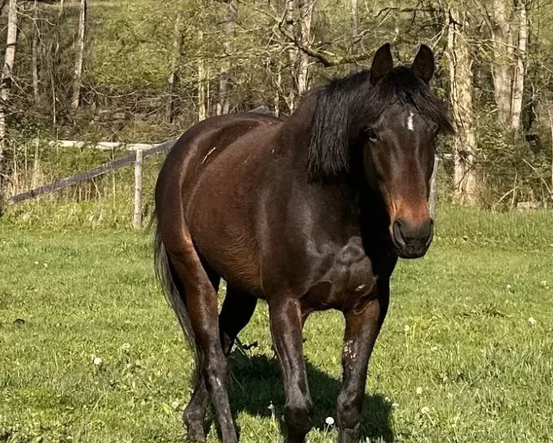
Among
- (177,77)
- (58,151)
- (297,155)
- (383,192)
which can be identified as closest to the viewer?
(383,192)

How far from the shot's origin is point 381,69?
380 cm

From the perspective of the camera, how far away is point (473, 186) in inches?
783

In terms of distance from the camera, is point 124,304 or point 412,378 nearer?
point 412,378

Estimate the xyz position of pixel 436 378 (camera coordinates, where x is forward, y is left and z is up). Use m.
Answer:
(6.52, -1.25, -1.23)

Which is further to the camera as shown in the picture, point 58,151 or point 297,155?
point 58,151

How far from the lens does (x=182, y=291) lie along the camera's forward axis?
5.66 meters

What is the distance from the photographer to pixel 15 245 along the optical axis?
13608 millimetres

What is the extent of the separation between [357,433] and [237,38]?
67.7 ft

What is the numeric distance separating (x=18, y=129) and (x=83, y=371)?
18941 mm

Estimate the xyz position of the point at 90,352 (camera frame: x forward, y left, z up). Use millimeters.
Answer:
(6941, 1528, -1079)

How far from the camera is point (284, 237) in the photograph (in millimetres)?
4138

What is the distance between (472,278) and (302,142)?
28.0 ft

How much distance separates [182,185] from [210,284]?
69 centimetres

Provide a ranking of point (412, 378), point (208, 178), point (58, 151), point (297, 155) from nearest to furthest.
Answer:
point (297, 155), point (208, 178), point (412, 378), point (58, 151)

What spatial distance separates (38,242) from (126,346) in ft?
25.1

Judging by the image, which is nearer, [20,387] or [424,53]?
[424,53]

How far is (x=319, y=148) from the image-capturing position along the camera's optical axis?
3996mm

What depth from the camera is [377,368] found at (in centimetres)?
679

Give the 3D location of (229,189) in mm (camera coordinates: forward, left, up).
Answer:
(4778, 264, 182)

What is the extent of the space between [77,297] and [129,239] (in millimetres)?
5255

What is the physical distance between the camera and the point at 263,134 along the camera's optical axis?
16.6 ft

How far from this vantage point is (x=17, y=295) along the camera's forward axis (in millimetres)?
9472
